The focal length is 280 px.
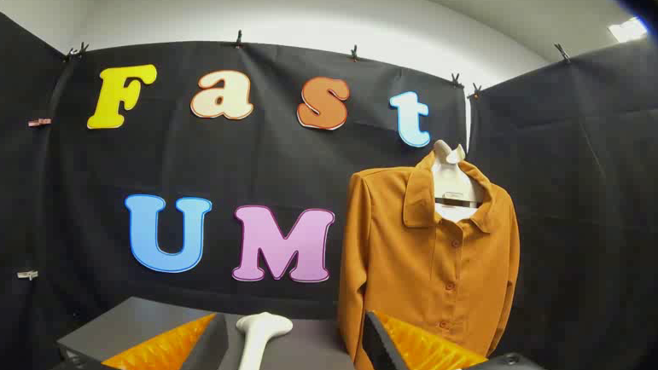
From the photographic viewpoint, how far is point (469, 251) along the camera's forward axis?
19.88 inches

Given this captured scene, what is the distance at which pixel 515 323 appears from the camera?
2.451ft

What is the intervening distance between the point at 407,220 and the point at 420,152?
2.532ft

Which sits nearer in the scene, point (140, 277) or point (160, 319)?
point (160, 319)

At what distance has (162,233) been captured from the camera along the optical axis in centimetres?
85.5

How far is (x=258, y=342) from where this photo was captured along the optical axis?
0.417m

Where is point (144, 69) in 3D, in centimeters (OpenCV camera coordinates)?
(-71.9, -56.0, 85.6)

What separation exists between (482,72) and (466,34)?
330 millimetres

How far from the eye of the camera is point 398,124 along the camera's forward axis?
1163 millimetres

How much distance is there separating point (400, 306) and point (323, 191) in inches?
25.38

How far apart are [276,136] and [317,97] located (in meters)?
0.252

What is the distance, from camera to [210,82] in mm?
945

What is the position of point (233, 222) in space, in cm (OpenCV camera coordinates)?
(-33.9, 15.4, 94.5)

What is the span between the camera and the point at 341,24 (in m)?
1.151

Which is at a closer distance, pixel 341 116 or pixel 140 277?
pixel 140 277

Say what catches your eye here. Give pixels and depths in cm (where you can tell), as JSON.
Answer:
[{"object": "orange-brown button shirt", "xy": [433, 268], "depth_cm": 49.0}, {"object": "white hanger", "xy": [454, 183]}]

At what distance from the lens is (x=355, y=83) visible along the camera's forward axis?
1.122 m

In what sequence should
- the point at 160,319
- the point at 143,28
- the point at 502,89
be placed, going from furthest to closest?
the point at 502,89 → the point at 143,28 → the point at 160,319
